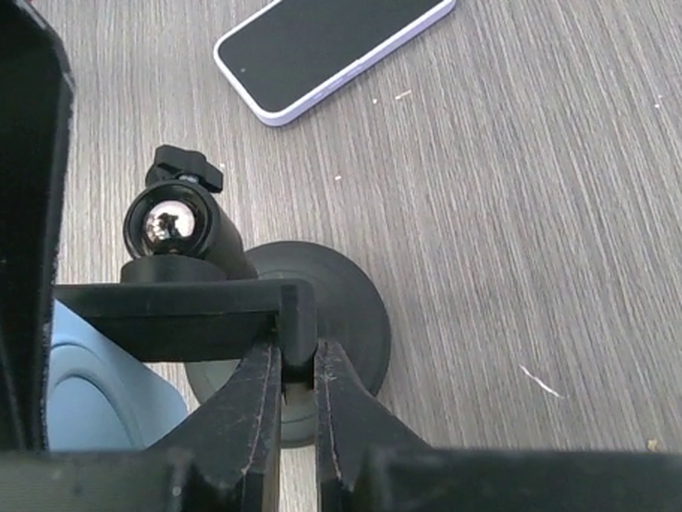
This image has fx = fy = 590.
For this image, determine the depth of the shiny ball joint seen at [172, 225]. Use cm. 14.7
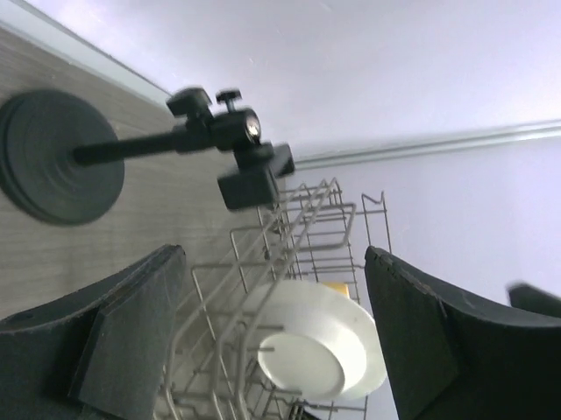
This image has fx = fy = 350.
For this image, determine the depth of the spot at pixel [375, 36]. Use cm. 38.5
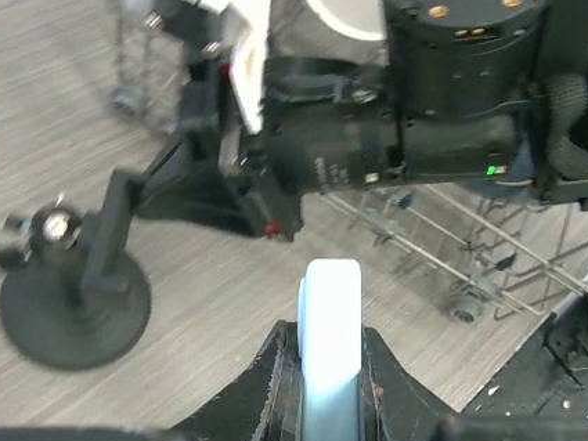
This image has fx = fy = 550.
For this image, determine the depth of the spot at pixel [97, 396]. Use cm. 42.9
